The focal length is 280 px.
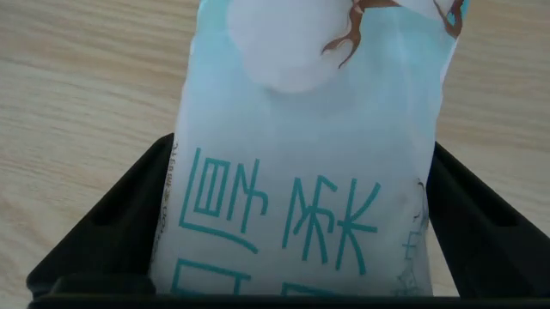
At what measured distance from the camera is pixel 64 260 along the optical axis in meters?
0.064

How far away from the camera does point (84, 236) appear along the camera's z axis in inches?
2.74

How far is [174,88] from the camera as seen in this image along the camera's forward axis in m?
0.170

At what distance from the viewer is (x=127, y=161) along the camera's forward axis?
6.53 inches

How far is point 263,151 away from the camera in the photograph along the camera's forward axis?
79 mm

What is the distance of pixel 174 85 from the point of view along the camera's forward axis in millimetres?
170
